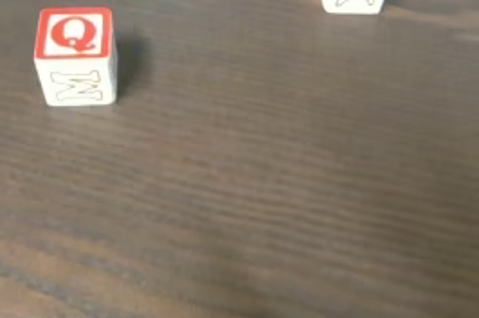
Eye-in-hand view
Q: The cube at (74, 56) — how wide is it in reality?
Options: 5 millimeters | 9 millimeters | 32 millimeters | 17 millimeters
A: 32 millimeters
Q: Tell me how far into the scene the cube at (74, 56) sits, measured from the camera.
Options: 112 millimeters | 234 millimeters | 54 millimeters
A: 234 millimeters
